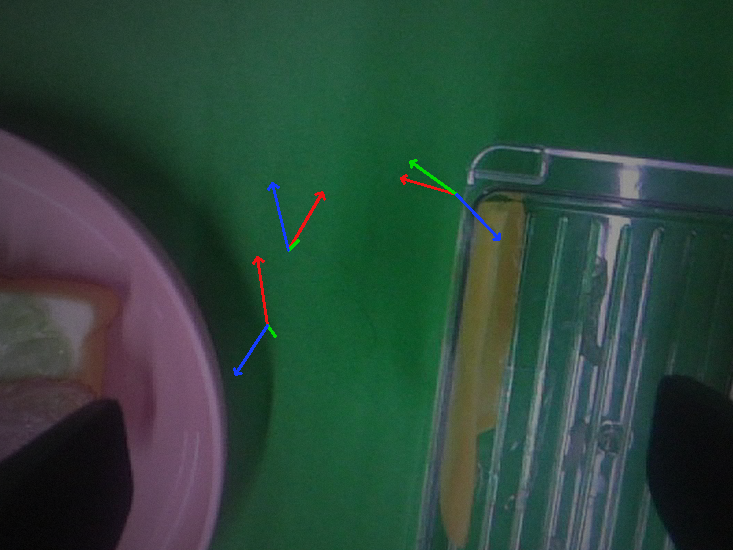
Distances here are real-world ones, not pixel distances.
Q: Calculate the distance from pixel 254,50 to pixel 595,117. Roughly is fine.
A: 12 cm.
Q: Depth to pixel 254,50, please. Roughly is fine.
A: 24 cm.
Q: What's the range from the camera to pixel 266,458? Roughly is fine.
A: 26 cm.
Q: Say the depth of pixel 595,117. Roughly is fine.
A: 24 cm.
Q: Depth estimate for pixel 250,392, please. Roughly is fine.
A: 25 cm.
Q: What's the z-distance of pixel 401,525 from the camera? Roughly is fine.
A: 26 cm.
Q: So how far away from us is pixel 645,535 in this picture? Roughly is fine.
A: 26 cm.
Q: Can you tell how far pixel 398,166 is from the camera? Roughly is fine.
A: 24 cm.
